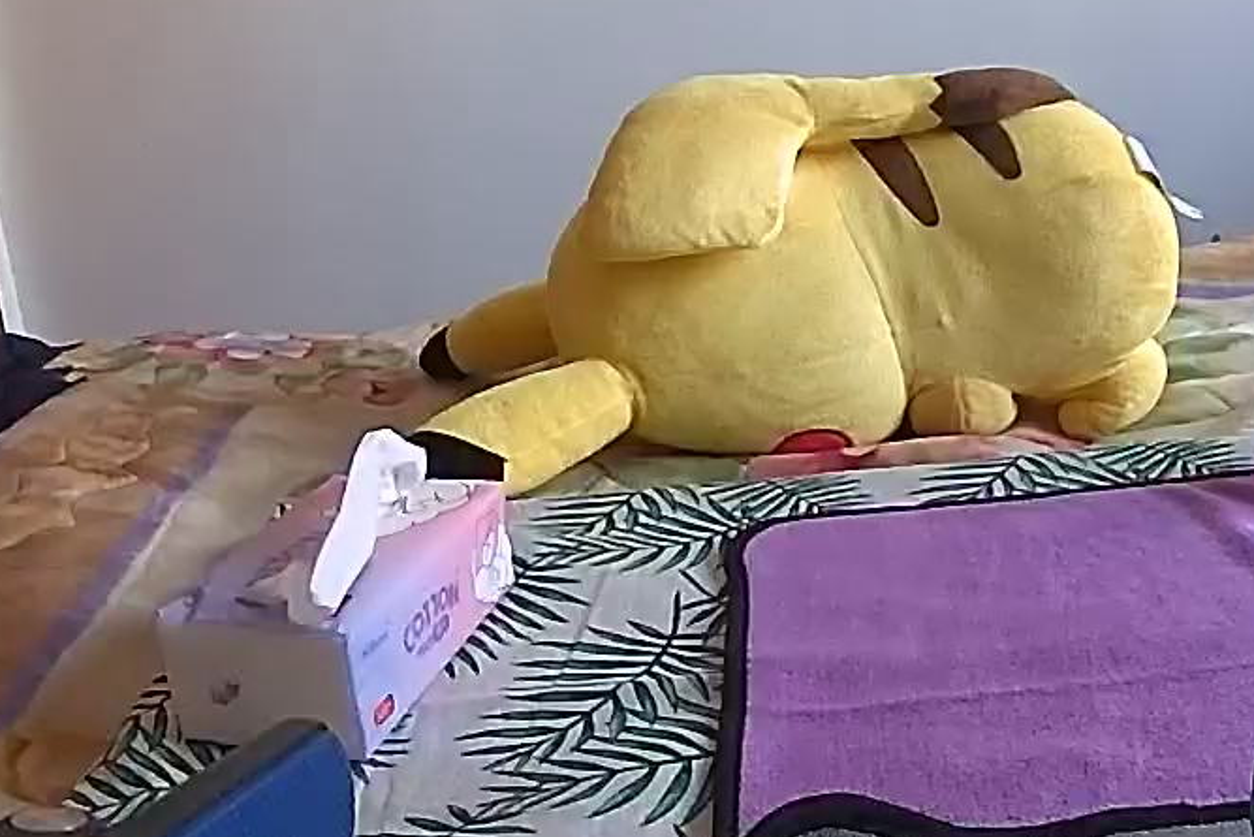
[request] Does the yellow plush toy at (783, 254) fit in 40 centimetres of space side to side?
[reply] Yes
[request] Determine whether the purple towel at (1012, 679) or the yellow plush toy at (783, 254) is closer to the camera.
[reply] The purple towel
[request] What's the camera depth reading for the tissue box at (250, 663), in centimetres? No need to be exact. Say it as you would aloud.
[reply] Forty-eight centimetres
